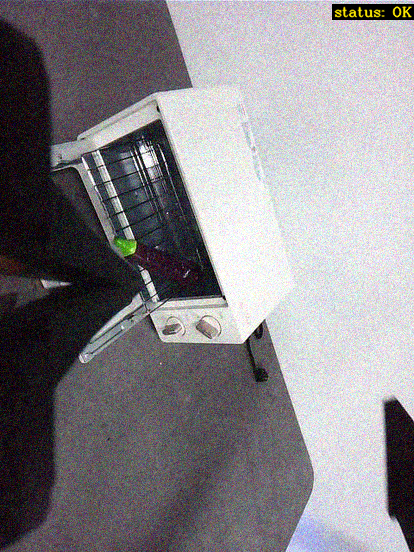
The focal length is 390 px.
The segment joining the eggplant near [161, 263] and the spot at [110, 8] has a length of 48.2 centimetres.
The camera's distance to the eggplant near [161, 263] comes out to 59.7 centimetres.
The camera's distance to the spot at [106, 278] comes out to 10.6 centimetres.
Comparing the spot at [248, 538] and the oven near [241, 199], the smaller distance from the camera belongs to the oven near [241, 199].
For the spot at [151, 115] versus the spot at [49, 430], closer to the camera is the spot at [49, 430].
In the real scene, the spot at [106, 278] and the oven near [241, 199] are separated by 51.6 centimetres, point to point.
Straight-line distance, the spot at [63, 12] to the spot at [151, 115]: 29.7 centimetres.
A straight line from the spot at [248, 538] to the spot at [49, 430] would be 100.7 centimetres long.
